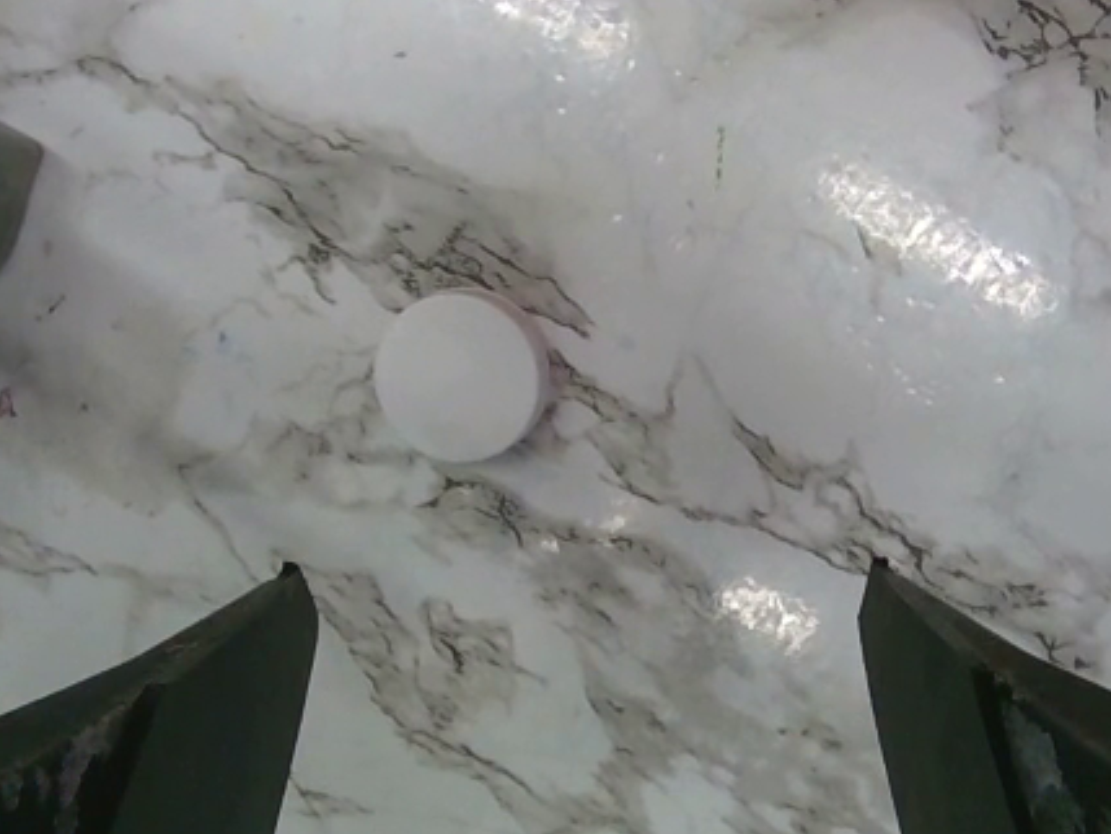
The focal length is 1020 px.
Determine the physical width of the white screw cap at <459, 374>. (Unit: millimetres) Just the number. -> 39
Say the depth of the white screw cap at <459, 374>. (Unit: millimetres) Just the number. -> 231
